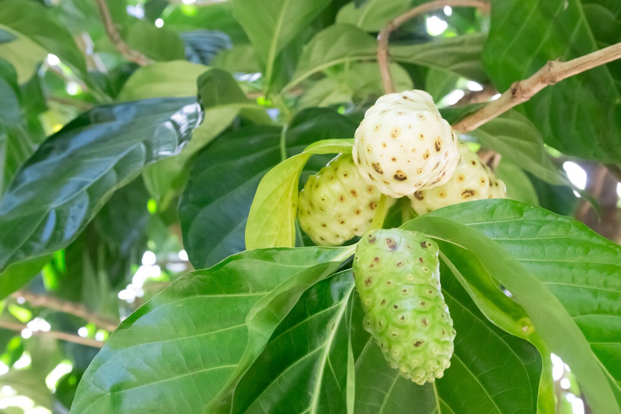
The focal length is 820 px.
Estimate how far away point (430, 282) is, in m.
0.388
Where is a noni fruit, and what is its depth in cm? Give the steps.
Pixel: (404, 302)
Endpoints: (382, 230), (429, 381)
Size in pixels = sqrt((429 - 382)^2 + (381 - 230)^2) = 158 px
True size ≈ 7.5 cm
Depth = focal length * true size / size in pixels = 820 * 7.5 / 158 = 38.9 cm
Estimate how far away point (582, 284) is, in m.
0.393
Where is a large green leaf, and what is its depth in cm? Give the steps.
Pixel: (242, 178)
Endpoints: (183, 236), (329, 110)
Size in pixels = sqrt((329 - 183)^2 + (236 - 110)^2) = 193 px
True size ≈ 14.4 cm
Depth = focal length * true size / size in pixels = 820 * 14.4 / 193 = 61.2 cm
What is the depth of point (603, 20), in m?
0.594
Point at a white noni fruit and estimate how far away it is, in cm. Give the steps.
Pixel: (406, 145)
Endpoints: (390, 94), (418, 189)
Size in pixels = sqrt((418 - 390)^2 + (189 - 94)^2) = 99 px
True size ≈ 5.2 cm
Depth = focal length * true size / size in pixels = 820 * 5.2 / 99 = 43.1 cm
